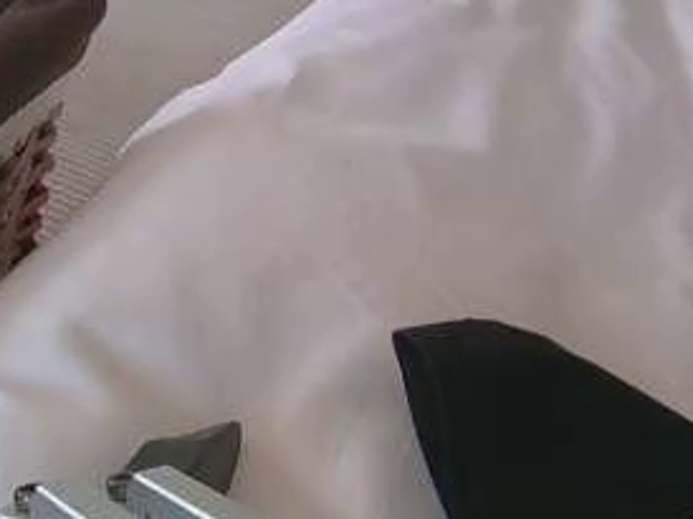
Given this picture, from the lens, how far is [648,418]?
0.775 ft

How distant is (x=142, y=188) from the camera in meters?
0.293

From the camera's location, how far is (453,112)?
43.3 centimetres

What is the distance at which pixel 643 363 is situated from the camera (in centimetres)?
34.2

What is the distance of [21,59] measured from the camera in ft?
1.023

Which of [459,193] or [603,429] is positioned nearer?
[603,429]

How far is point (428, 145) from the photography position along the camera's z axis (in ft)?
1.276

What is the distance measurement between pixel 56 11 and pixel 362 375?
7.10 inches

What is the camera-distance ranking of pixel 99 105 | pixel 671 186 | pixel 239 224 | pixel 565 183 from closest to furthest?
pixel 239 224
pixel 565 183
pixel 671 186
pixel 99 105

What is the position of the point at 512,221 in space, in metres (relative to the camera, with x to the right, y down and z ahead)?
(0.063, -0.014, 0.374)

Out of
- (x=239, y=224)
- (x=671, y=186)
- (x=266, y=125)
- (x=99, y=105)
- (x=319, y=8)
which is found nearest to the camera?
(x=239, y=224)

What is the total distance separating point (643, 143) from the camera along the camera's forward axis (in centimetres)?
53.4

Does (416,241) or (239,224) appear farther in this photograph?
(416,241)

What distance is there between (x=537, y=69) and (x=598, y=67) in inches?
3.08

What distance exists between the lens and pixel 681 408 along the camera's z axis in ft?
1.065

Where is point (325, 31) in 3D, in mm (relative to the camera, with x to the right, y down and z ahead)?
(-10, -111, 482)

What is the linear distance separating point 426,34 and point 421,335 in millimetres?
316

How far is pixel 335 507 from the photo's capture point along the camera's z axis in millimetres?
201

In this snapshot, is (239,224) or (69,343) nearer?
(69,343)

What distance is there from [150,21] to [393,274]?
0.741 metres

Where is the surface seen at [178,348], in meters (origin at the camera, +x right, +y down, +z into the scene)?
(-0.036, 0.019, 0.220)

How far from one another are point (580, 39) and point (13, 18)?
43.9 cm

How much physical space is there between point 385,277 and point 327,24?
253mm
